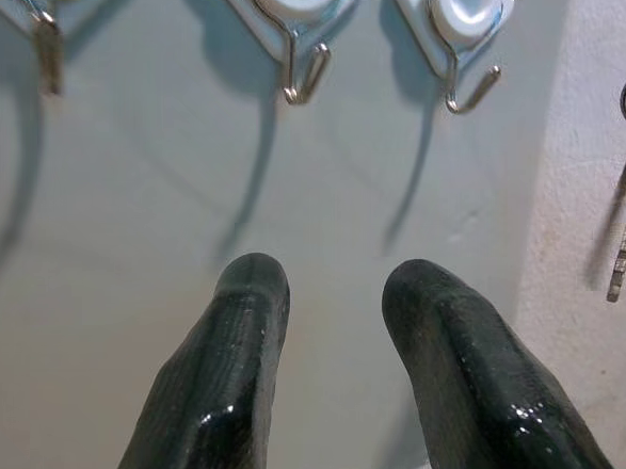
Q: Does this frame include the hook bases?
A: yes
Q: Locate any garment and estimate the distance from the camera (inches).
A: garment not found
